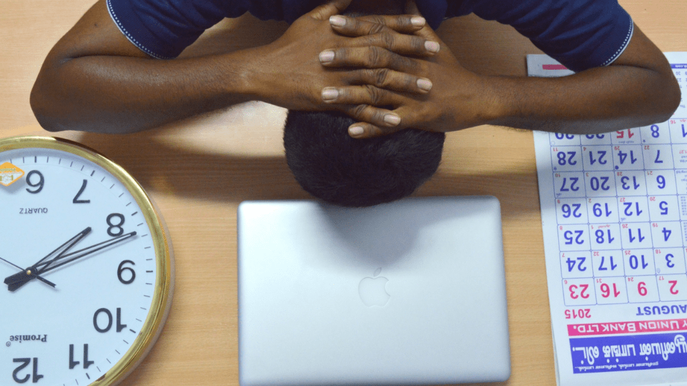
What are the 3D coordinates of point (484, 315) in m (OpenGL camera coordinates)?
(0.21, -0.18, -0.64)

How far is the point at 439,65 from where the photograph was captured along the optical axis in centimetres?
54

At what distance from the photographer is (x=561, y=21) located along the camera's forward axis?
595 millimetres

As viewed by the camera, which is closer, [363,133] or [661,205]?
[363,133]

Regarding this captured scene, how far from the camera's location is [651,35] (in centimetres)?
77

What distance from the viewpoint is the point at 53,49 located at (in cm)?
59

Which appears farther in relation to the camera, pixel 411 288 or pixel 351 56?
pixel 411 288

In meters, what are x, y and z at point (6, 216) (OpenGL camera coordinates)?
(-0.49, -0.03, -0.64)

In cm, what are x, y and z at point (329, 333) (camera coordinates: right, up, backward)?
(-2, -20, -63)

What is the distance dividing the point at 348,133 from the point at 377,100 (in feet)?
0.18

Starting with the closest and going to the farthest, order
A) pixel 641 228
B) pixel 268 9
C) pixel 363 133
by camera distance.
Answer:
pixel 363 133 → pixel 268 9 → pixel 641 228

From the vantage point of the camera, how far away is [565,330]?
0.70 meters

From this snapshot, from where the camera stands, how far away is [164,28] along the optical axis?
56 cm

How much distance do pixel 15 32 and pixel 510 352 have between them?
0.95m

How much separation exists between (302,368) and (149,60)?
1.55 ft

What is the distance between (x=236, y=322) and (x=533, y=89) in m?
0.55

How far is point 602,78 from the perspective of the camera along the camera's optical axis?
608 mm

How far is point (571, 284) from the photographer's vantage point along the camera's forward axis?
27.9 inches

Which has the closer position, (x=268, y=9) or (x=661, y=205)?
(x=268, y=9)

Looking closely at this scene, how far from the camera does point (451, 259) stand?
647 mm

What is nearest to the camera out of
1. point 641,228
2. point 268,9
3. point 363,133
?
point 363,133

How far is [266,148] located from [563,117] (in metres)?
0.45

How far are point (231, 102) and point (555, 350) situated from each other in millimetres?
623
